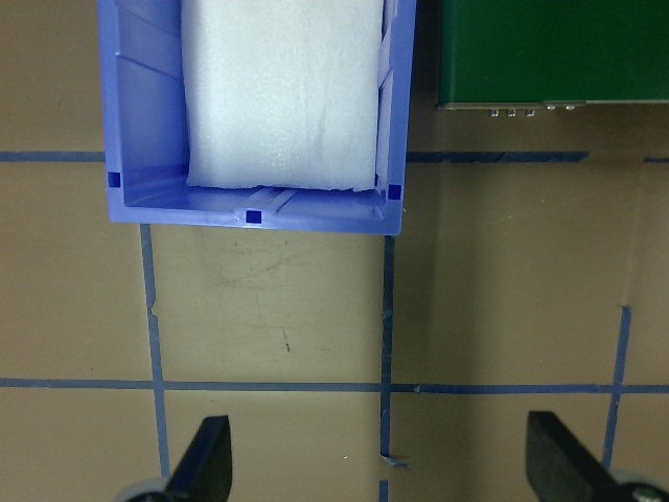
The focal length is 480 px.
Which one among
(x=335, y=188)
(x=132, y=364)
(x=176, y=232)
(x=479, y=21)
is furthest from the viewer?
(x=132, y=364)

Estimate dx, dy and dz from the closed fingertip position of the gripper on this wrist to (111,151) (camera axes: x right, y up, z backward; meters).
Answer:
(-0.164, 0.126, -0.164)

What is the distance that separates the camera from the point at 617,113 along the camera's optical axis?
44.4 centimetres

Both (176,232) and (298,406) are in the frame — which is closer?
(176,232)

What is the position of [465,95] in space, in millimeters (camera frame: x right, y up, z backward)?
(99, 121, -374)

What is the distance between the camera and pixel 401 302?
488mm

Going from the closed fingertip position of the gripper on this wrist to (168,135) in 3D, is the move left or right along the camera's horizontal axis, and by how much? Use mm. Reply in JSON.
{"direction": "left", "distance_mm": 151}

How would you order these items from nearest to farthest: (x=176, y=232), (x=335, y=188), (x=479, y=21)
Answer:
(x=479, y=21), (x=335, y=188), (x=176, y=232)

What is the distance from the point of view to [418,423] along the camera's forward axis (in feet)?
1.695

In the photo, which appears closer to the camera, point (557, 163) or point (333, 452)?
point (557, 163)

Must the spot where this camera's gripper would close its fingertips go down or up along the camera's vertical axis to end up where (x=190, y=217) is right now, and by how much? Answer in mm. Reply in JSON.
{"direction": "up", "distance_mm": 82}

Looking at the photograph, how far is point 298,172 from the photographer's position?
428 millimetres

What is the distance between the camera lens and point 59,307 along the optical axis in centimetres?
49.5

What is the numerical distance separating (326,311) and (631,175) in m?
0.319

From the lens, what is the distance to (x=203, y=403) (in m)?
0.516

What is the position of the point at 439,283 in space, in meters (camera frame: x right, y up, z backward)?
(0.102, -0.031, -0.483)

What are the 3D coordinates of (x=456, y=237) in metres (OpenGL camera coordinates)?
(0.116, 0.015, -0.472)

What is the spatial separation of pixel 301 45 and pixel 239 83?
6.1cm

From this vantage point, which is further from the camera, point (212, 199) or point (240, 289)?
point (240, 289)

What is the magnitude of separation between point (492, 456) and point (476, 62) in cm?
40.2

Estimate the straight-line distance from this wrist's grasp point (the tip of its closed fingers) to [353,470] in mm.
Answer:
412

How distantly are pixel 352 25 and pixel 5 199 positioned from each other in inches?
14.55

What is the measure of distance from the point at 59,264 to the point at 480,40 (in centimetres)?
44.0

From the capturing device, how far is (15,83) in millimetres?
447

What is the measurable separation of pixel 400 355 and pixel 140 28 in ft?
1.211

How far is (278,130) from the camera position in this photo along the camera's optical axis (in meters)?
0.421

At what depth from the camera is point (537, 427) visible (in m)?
0.137
